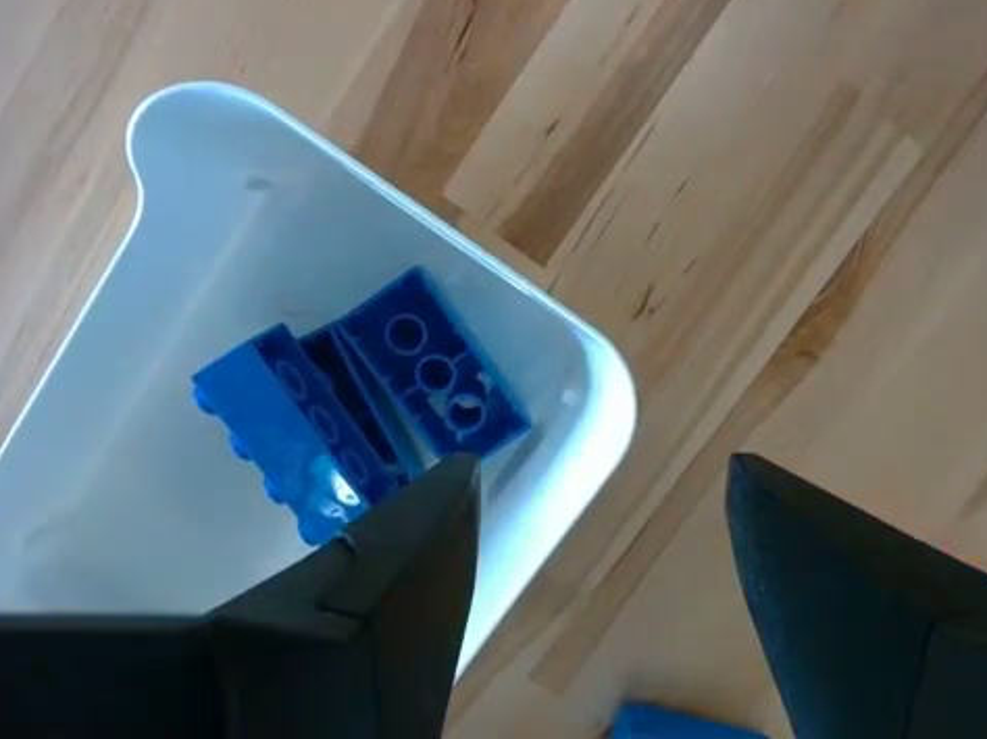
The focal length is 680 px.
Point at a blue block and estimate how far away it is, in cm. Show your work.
Position in the image: (425, 357)
Opposite edges: (376, 293), (492, 450)
Span in the image = √((492 − 376)² + (450 − 293)²) = 195 px
Real span ≈ 6.1 cm
Distance = focal length × real span / span in the image = 680 × 6.1 / 195 = 21.3 cm
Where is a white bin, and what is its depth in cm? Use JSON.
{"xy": [119, 519], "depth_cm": 24.6}
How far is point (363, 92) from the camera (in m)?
0.22
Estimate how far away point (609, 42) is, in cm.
22.2
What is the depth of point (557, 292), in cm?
23.8
